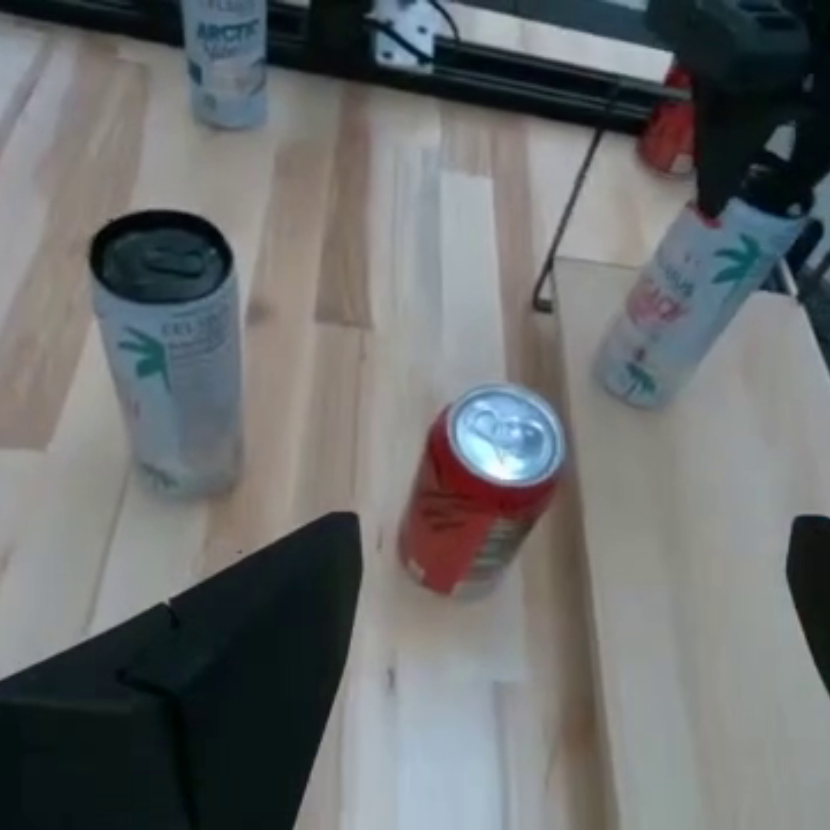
1. How far would my fingertips travel in a straight line to get to the black lid @ column 160, row 252?
260 mm.
2. How far must I push the gripper forward so the fingertips line up with the light wood board @ column 702, row 473?
310 mm.
3. Could you work out how far sideways the hand must move to line up with the light wood board @ column 702, row 473?
Right 104 mm.
